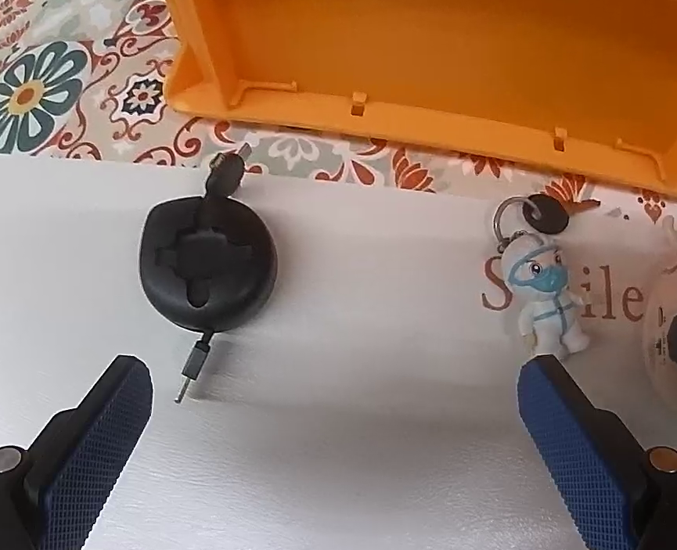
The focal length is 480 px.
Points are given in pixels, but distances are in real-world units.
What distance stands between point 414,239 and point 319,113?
7.1 centimetres

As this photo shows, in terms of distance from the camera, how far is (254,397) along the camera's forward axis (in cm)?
18.2

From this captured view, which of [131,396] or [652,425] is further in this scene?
[652,425]

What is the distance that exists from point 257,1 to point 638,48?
0.483ft

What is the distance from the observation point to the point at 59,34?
263 mm

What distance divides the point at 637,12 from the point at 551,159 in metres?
0.08

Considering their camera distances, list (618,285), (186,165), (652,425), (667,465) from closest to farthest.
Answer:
(667,465) < (652,425) < (618,285) < (186,165)

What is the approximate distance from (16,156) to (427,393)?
252 mm

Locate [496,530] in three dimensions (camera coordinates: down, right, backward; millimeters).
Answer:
(100, 60, -160)

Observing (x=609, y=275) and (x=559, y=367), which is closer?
(x=559, y=367)

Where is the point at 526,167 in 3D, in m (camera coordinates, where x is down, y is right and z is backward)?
(-0.050, 0.091, -0.215)

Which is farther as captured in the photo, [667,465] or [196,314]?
[196,314]

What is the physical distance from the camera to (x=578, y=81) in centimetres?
16.7

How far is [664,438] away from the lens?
6.60 inches

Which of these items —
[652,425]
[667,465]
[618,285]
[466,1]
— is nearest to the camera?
[667,465]

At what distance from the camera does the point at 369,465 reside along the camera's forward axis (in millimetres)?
172

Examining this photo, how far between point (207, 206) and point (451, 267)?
0.339ft

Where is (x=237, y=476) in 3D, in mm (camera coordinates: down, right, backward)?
(78, -38, -171)

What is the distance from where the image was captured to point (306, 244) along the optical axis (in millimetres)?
204

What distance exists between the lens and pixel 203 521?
0.17m

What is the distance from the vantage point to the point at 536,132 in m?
0.20

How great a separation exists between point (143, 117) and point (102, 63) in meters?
0.07

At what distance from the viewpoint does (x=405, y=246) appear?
0.20 m
